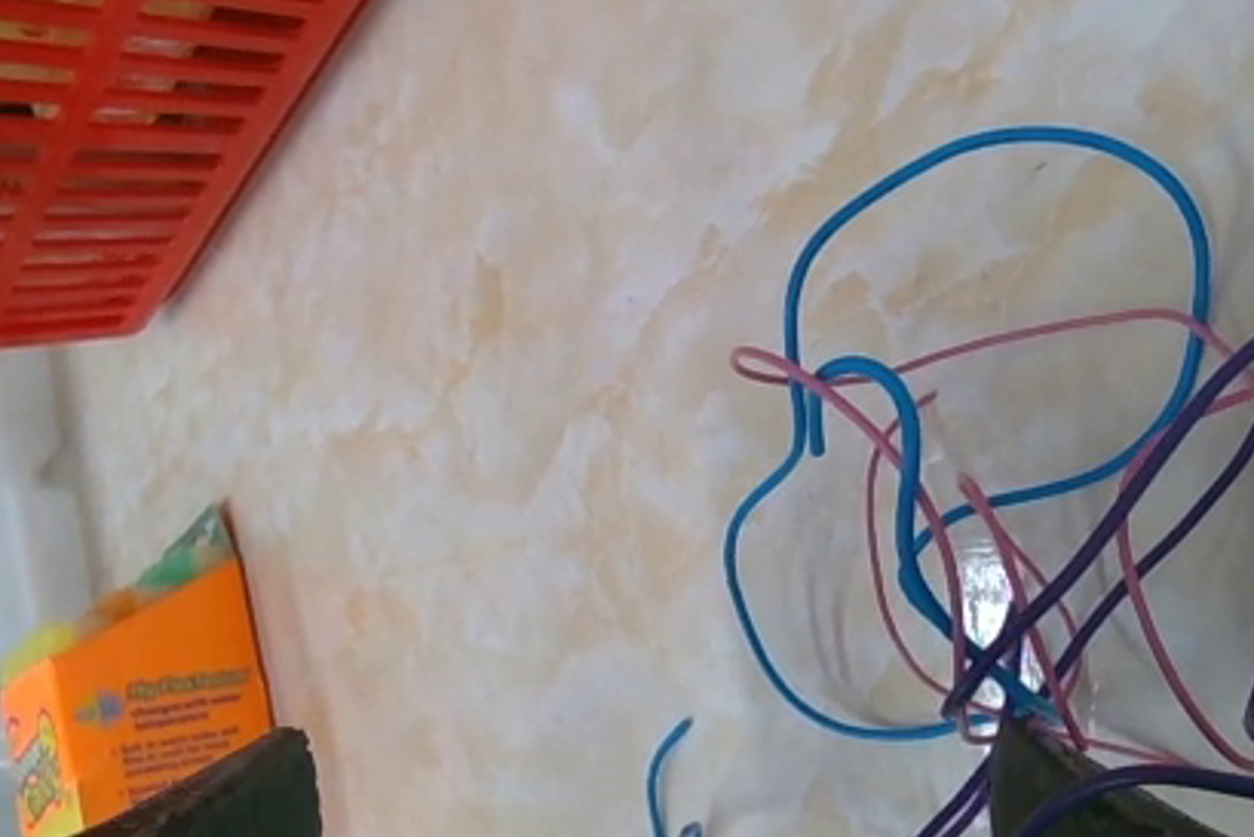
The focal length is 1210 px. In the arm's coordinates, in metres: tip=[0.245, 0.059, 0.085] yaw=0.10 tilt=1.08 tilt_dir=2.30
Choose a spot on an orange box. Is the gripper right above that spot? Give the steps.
Orange box: at (111, 718)
Where the gripper would land: (994, 687)
Gap right in the picture ~ -0.281 m
Gap up in the picture ~ -0.039 m
Picture right, in the arm's axes = (cos(yaw), sin(yaw)) = (cos(0.10), sin(0.10)) = (0.995, 0.100)
Picture up, in the arm's axes = (-sin(yaw), cos(yaw)) = (-0.100, 0.995)
Move = gap right * picture right + gap up * picture up = -0.281 * (0.995, 0.100) + (-0.039) * (-0.100, 0.995) = (-0.276, -0.067) m
New position = tip + move = (0.245, 0.059) + (-0.276, -0.067) = (-0.031, -0.008) m
Distance to move = sqrt((-0.276)**2 + (-0.067)**2) = 0.284 m
Lined up (within 0.02 m)? 0.284 >= 0.02, so no
